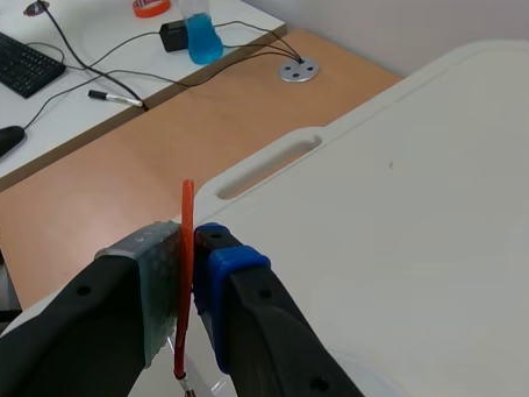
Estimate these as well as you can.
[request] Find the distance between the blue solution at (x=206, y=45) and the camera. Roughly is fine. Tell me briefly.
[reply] Roughly 34 inches from the viewpoint.
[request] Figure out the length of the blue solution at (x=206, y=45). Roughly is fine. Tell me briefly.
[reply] Maybe 3 inches.
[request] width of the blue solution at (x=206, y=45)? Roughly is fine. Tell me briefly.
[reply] roughly 2 inches
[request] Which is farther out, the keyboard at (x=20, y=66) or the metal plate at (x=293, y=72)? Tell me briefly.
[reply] Probably the keyboard.
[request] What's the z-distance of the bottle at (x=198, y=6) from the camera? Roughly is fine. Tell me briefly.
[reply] 32 inches.
